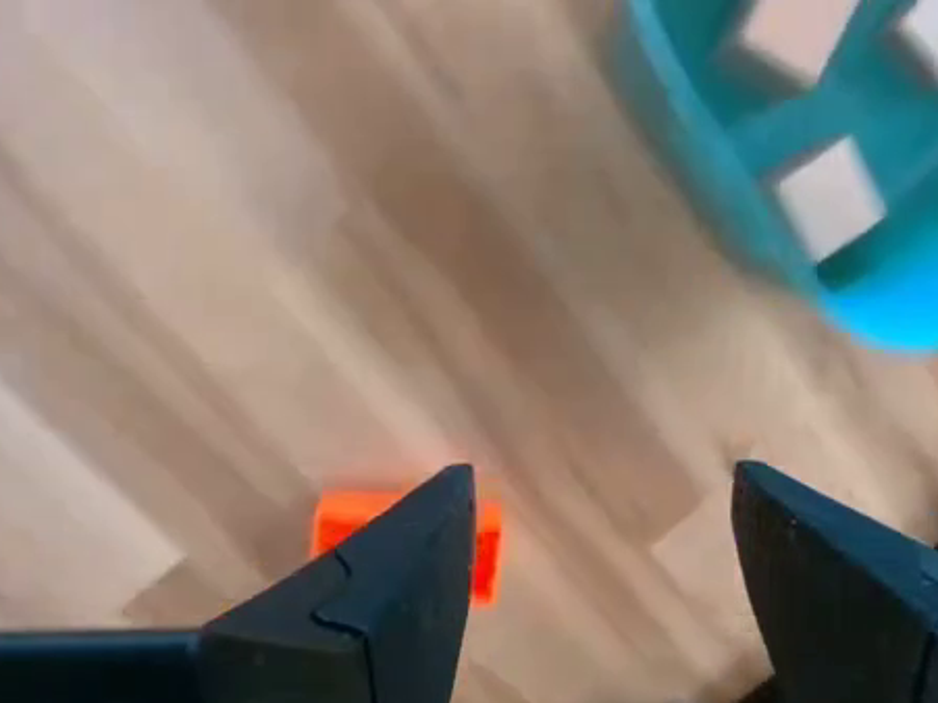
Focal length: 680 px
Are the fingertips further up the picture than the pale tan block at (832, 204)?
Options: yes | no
no
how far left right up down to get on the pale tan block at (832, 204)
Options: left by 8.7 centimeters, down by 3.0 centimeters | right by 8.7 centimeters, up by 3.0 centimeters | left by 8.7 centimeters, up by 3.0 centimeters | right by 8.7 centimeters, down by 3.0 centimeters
right by 8.7 centimeters, up by 3.0 centimeters
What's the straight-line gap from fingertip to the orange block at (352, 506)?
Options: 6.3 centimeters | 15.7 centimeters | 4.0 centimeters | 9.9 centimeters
15.7 centimeters
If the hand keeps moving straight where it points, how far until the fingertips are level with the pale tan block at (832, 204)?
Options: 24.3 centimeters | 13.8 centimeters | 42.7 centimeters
13.8 centimeters
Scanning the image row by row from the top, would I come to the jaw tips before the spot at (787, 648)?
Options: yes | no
yes
